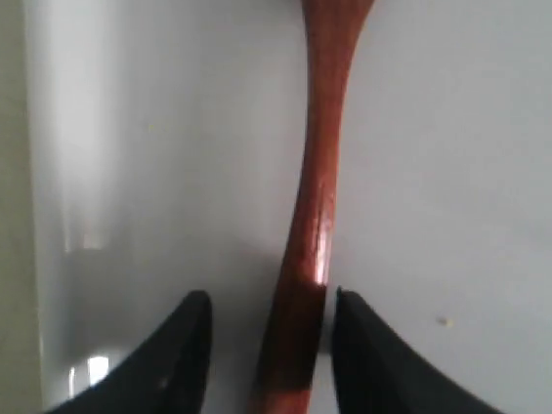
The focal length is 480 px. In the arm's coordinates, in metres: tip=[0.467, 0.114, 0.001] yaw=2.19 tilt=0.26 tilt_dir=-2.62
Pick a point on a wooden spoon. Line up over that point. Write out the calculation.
Wooden spoon: at (335, 9)
Where the gripper would land: (274, 326)
Offset right in the image ≈ 0.011 m
Offset up in the image ≈ 0.074 m
Image right, in the arm's axes = (cos(yaw), sin(yaw)) = (cos(2.19), sin(2.19)) = (-0.580, 0.814)
Image up, in the arm's axes = (-sin(yaw), cos(yaw)) = (-0.814, -0.580)
Move = offset right * image right + offset up * image up = 0.011 * (-0.580, 0.814) + 0.074 * (-0.814, -0.580) = (-0.067, -0.034) m
New position = tip + move = (0.467, 0.114) + (-0.067, -0.034) = (0.400, 0.080) m
Length of the move = sqrt((-0.067)^2 + (-0.034)^2) = 0.075 m
Lined up to begin with (within 0.02 m)? 0.075 >= 0.02, so no
